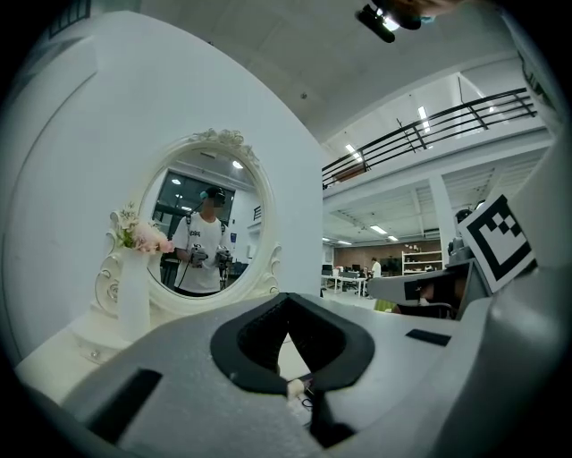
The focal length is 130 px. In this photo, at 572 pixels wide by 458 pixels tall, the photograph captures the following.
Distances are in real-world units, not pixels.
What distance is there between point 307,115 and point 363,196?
3514 mm

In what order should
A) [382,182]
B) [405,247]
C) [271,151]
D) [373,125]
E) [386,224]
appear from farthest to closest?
[405,247], [386,224], [373,125], [382,182], [271,151]

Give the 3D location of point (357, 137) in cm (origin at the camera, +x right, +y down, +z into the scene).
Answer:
(250.4, -310.9, 383.1)

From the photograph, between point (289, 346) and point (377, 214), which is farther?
point (377, 214)

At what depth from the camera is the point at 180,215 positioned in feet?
1.350

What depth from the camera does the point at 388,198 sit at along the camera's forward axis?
2.305 m

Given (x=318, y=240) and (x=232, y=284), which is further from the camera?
(x=318, y=240)

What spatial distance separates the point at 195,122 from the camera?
40.6 cm

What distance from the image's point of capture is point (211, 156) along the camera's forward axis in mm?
469

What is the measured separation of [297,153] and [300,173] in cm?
14.0

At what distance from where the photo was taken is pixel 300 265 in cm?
66.2

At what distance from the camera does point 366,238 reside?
209.88 inches

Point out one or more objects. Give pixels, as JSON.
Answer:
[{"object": "oval mirror", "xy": [203, 228]}]

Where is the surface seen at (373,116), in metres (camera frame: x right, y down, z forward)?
(2.647, -3.339, 2.962)

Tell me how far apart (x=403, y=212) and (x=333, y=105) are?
12.654 ft

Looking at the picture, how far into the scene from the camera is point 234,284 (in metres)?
0.443

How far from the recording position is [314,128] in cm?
394.3

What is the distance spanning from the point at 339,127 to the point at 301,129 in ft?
11.830
